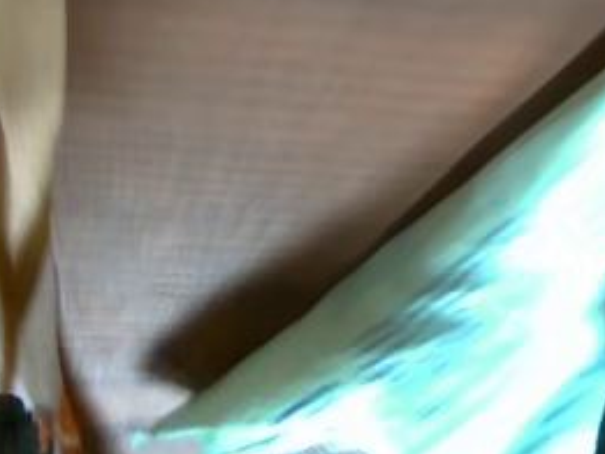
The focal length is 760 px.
Operator: distance camera the surface at (474, 147)
[centimetres] Just the number.
Robot: 15
Operator: distance camera the surface at (601, 179)
[centimetres] Just the number.
Robot: 13
Operator: distance camera the surface at (395, 452)
[centimetres] Just the number.
Robot: 15
